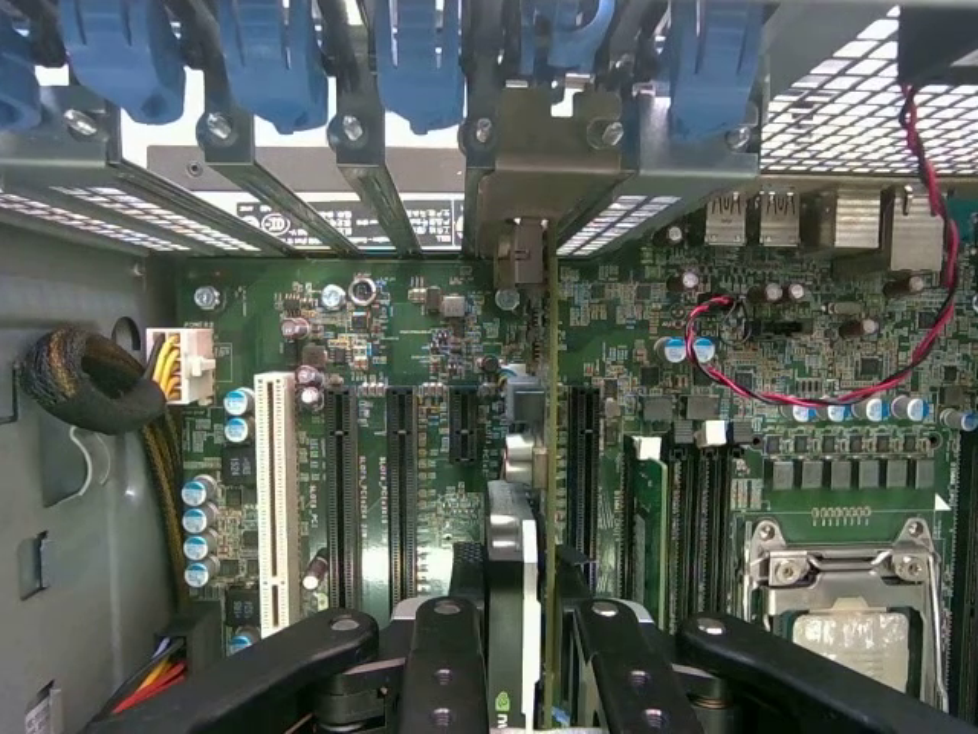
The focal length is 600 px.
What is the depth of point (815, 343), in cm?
20.9
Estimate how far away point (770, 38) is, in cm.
8.9
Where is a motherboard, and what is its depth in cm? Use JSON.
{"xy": [803, 520], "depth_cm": 21.2}
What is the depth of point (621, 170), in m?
0.097
